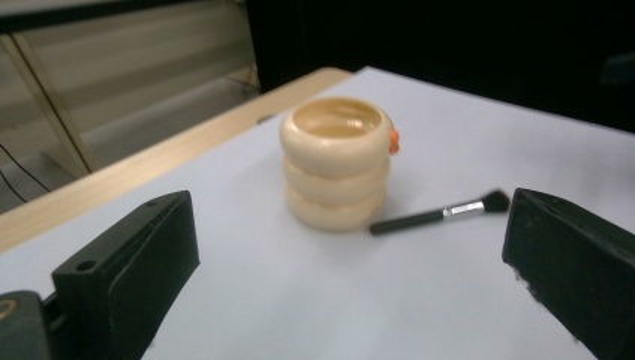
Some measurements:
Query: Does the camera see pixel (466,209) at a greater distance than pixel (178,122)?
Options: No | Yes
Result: No
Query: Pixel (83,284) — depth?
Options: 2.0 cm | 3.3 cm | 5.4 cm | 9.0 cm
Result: 5.4 cm
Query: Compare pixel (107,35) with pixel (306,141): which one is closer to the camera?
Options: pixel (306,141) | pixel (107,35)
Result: pixel (306,141)
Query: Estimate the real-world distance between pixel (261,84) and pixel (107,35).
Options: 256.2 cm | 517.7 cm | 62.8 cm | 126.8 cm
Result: 62.8 cm
